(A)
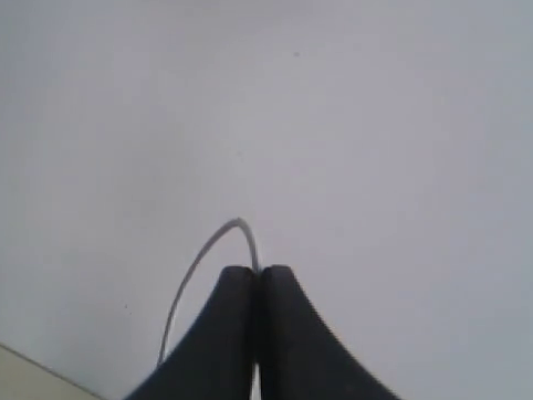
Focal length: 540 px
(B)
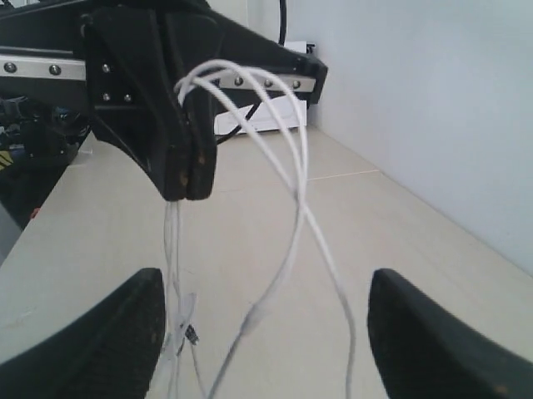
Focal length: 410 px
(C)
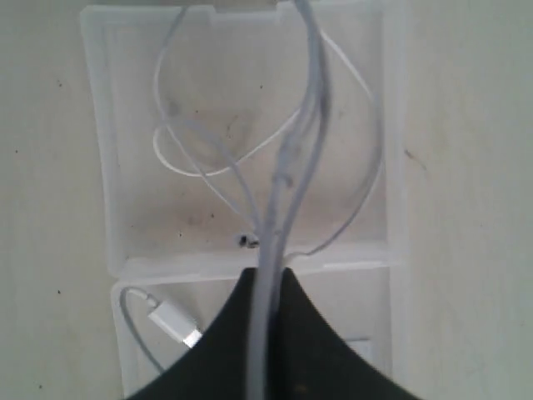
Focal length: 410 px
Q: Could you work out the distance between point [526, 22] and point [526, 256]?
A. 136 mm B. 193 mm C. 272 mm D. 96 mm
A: D.
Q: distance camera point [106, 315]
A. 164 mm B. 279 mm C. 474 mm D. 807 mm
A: A.
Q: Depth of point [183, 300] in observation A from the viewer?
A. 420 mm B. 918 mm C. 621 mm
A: C.
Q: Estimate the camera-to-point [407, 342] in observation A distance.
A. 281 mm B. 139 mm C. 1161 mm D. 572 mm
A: D.
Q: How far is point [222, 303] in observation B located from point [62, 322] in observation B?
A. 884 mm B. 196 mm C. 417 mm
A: B.
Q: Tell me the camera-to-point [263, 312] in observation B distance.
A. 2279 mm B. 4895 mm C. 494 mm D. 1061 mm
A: C.
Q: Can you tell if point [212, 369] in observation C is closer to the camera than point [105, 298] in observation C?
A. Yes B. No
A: A.
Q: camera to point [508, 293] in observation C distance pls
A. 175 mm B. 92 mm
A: A.
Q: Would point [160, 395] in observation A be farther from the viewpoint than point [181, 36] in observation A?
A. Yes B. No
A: B.
